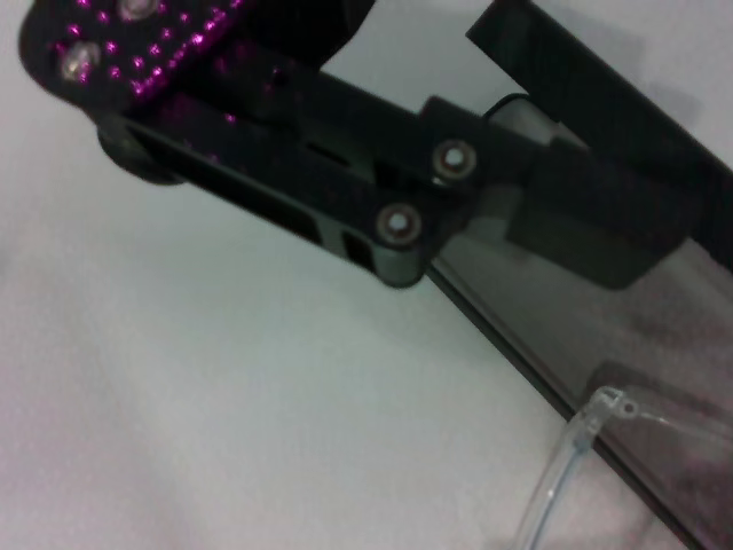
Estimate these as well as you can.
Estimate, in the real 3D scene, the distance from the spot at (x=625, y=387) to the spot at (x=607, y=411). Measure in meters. About 0.009 m apart.
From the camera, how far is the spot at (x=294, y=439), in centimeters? That's 22.7 cm.
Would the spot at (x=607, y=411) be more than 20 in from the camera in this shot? no
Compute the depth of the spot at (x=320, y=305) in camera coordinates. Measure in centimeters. 23.7 cm, roughly.
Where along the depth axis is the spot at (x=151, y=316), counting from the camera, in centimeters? The camera is 24.2 cm from the spot at (x=151, y=316).
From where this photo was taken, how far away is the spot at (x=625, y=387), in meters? Somewhere near 0.211 m.
